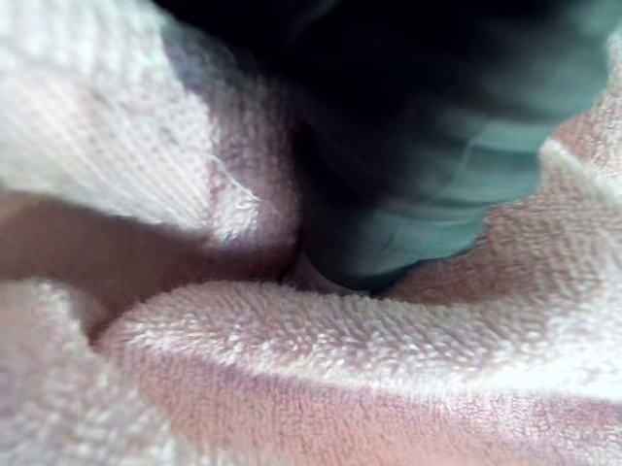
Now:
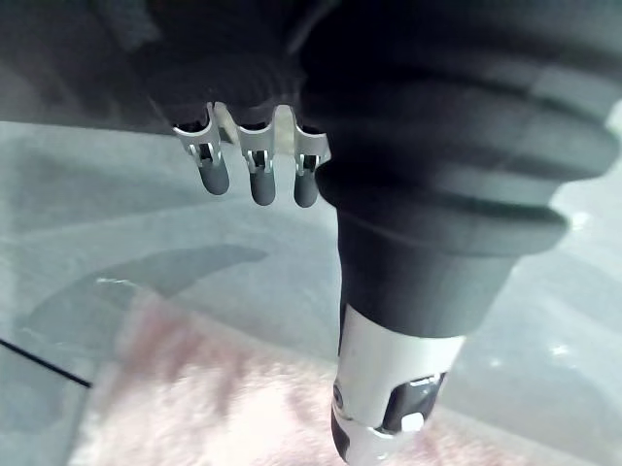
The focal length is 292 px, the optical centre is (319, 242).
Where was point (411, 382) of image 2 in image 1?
moved
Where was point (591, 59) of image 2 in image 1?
on the gripper
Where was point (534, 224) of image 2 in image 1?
moved
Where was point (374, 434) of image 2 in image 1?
moved
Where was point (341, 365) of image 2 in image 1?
moved
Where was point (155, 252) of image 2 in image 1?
out of view
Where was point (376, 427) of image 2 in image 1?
moved
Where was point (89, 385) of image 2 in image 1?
out of view
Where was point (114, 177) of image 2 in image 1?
out of view
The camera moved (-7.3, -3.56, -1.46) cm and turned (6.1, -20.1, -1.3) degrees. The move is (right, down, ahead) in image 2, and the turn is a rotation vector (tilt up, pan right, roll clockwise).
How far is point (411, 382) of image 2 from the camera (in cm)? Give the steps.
Match in image 1: it moved, so can't triangulate
Depth by eye ≈ 6.9 cm
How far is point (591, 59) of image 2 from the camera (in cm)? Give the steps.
Match in image 1: it moves with the camera, so can't triangulate
Depth by eye ≈ 3.9 cm
